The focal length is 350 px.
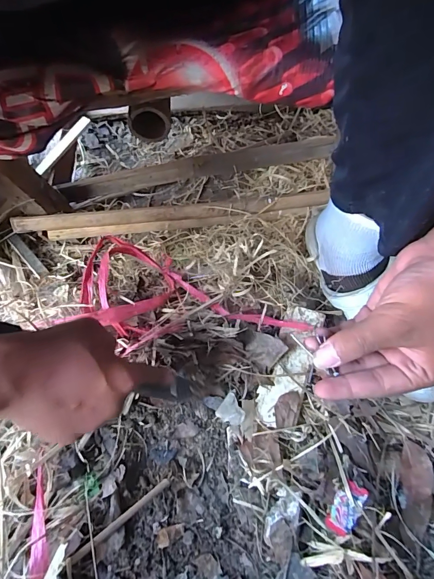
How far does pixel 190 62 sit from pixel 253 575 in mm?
482

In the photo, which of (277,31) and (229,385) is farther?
(229,385)

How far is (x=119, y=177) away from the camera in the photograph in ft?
1.699

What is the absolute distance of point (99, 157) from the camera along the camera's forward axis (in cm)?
65.9

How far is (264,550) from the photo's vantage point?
0.351 m

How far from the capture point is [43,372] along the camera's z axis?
25.5 centimetres

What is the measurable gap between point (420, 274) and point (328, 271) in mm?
194

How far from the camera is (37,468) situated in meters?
0.347

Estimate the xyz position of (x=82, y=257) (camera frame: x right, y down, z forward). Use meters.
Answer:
(-0.202, -0.048, 0.527)

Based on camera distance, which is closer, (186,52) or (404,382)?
(404,382)

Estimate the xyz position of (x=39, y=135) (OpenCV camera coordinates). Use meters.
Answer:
(-0.179, -0.155, 0.352)

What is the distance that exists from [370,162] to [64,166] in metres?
0.504

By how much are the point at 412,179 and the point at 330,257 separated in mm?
187

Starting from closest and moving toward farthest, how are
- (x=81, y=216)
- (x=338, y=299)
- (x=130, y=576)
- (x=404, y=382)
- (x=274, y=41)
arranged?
(x=404, y=382)
(x=274, y=41)
(x=130, y=576)
(x=338, y=299)
(x=81, y=216)

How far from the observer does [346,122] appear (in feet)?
0.817

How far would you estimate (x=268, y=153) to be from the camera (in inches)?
19.84

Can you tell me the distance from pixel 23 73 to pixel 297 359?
40.5 centimetres

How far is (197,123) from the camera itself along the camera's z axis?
66.6 cm

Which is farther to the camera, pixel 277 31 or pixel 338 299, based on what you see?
pixel 338 299

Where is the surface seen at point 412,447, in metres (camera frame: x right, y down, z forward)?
(0.213, 0.171, 0.381)

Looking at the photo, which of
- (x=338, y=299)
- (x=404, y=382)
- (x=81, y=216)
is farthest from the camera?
(x=81, y=216)

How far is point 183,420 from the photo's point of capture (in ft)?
1.365

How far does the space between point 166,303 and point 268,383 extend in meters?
0.156
